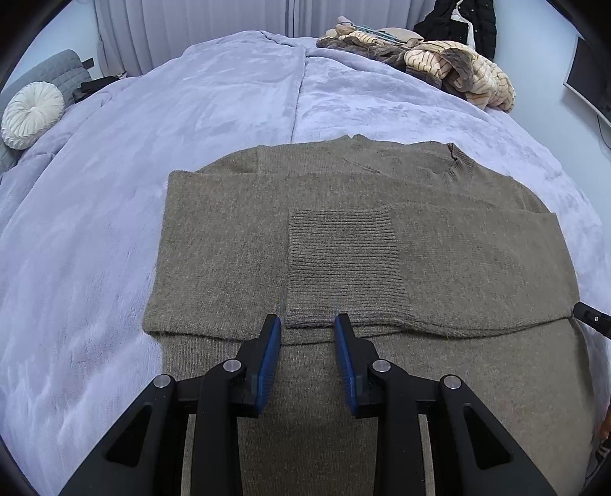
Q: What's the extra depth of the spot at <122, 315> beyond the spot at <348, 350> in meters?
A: 0.04 meters.
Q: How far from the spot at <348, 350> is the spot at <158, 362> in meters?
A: 0.11 meters.
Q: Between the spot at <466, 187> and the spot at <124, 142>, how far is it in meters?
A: 0.43 meters.
